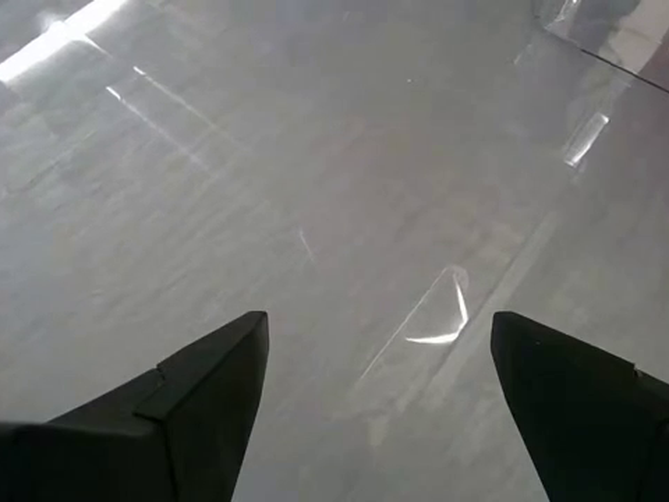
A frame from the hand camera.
(1) Pick the nearer of the spot at pixel (x=205, y=34) and the spot at pixel (x=162, y=233).
Solution: The spot at pixel (x=162, y=233).
(2) Compare the spot at pixel (x=485, y=188) with the spot at pixel (x=82, y=419): which one is closer to the camera?
Solution: The spot at pixel (x=82, y=419).
(3) Checking: how far is the spot at pixel (x=579, y=311) from my camera right now (cm)?
Solution: Roughly 21.4 centimeters.
(4) Any idea how far the spot at pixel (x=485, y=101) is from the spot at pixel (x=82, y=419) (cm)?
Solution: Roughly 26.4 centimeters.
(5) If I'm looking through this camera, how far away is the spot at pixel (x=587, y=214) (cm)?
Solution: Roughly 23.5 centimeters.
